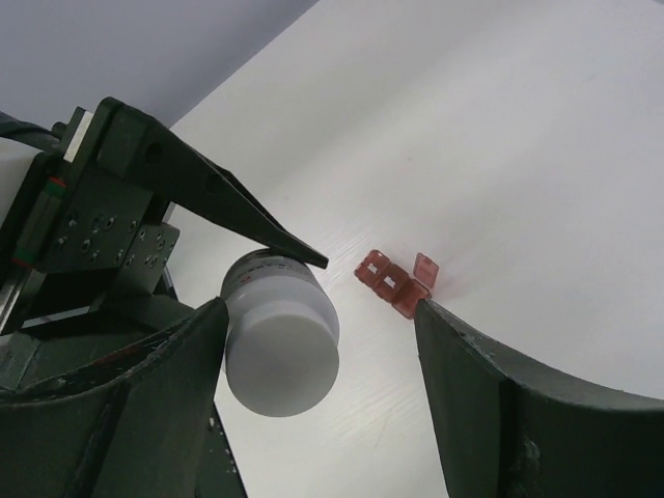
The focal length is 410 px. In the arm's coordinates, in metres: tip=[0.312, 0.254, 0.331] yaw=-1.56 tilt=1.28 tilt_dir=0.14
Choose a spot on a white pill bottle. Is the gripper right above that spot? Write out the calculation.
White pill bottle: pixel (282, 353)
Going straight down, the gripper lands at: (321, 307)
Gap right in the image: about -0.010 m
Gap up in the image: about -0.018 m
Image right, in the arm's axes = (cos(yaw), sin(yaw)) = (cos(-1.56), sin(-1.56)) = (0.011, -1.000)
Image up, in the arm's axes = (-sin(yaw), cos(yaw)) = (1.000, 0.011)
Move = gap right * image right + gap up * image up = -0.010 * (0.011, -1.000) + (-0.018) * (1.000, 0.011) = (-0.018, 0.010) m
New position = tip + move = (0.312, 0.254) + (-0.018, 0.010) = (0.294, 0.264) m
Length of the move = sqrt((-0.018)^2 + 0.010^2) = 0.021 m
Lined up (within 0.02 m)? 0.021 >= 0.02, so no
